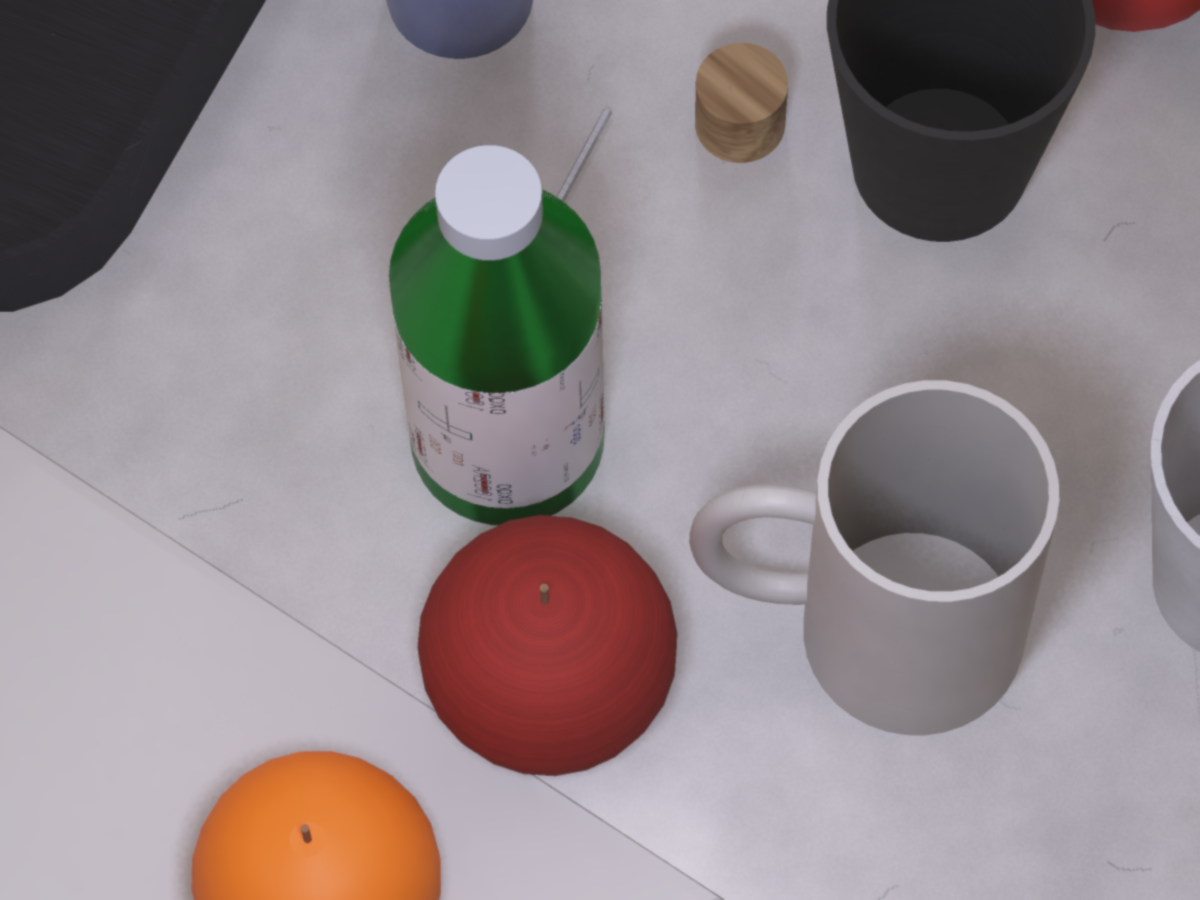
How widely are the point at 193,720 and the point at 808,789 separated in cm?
19.3

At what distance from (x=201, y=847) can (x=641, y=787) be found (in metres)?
0.14

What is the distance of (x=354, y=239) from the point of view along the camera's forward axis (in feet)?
4.21

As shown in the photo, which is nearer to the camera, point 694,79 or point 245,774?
point 245,774

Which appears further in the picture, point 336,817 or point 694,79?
point 694,79

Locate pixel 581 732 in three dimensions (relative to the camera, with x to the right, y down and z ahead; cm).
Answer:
(-0.5, 8.4, 115.6)

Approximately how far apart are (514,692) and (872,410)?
0.13 m

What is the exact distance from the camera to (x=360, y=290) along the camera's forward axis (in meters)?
1.28

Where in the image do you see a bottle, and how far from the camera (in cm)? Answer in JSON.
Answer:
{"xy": [499, 341], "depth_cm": 112.9}

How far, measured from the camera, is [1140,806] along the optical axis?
3.940ft

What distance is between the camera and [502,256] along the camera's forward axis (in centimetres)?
110.5

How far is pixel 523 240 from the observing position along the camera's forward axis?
3.619 ft

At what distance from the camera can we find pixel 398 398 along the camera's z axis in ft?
4.13

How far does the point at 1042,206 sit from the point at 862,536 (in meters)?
0.14

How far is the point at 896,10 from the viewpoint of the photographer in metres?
1.26

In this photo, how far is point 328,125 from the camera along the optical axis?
1301mm

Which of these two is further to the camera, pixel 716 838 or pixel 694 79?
pixel 694 79

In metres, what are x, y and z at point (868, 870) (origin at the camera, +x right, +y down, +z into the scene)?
(0.082, 0.129, 1.193)
